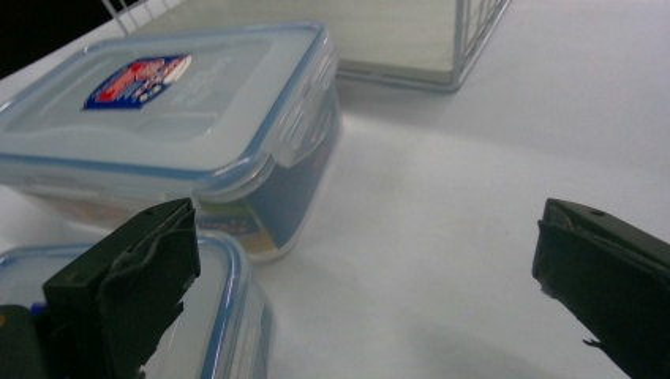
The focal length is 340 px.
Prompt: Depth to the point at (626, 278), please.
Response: The depth is 63 mm.

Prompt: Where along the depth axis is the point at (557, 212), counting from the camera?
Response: Roughly 80 mm.

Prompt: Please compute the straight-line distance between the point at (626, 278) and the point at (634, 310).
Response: My estimate is 6 mm.

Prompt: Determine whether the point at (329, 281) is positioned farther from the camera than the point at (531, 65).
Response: no

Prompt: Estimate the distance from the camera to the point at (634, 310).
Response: Approximately 62 mm.

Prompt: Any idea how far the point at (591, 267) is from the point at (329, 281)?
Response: Around 114 mm, point to point.

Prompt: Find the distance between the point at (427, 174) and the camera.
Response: Its depth is about 194 mm.

